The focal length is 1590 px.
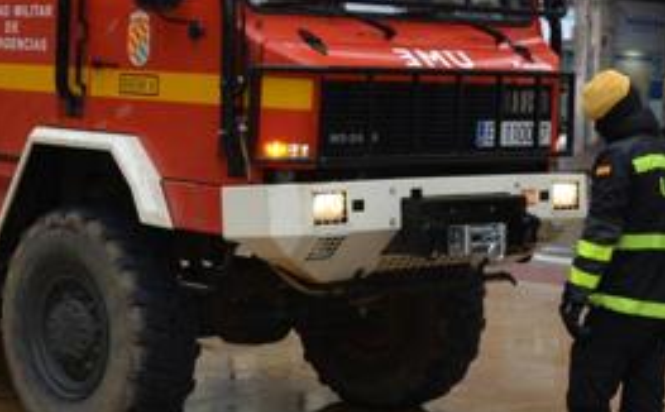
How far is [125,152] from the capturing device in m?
6.77

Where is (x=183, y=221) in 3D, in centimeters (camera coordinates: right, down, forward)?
(-62, 6, 661)

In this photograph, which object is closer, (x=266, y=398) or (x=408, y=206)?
(x=408, y=206)

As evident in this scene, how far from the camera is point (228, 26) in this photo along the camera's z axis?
253 inches

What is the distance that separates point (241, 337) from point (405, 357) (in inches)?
41.4

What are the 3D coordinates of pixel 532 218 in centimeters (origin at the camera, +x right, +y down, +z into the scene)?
(89, 5, 721)

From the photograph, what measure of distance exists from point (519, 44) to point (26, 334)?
2.65 metres

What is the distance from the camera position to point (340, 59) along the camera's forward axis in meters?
6.47

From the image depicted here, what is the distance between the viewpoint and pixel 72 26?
7197 mm

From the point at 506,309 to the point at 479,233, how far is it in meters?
5.61

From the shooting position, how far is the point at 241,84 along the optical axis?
6.38m

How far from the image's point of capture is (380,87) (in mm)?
6583

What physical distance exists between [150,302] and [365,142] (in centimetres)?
114

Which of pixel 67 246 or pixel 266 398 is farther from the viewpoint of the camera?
pixel 266 398

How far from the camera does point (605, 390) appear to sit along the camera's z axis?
6.07 metres

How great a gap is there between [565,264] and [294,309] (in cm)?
909

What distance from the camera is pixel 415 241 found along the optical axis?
6638mm

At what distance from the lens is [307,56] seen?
638 cm

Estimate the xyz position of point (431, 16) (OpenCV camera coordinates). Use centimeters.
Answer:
(44, -85, 716)

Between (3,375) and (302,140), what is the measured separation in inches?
132
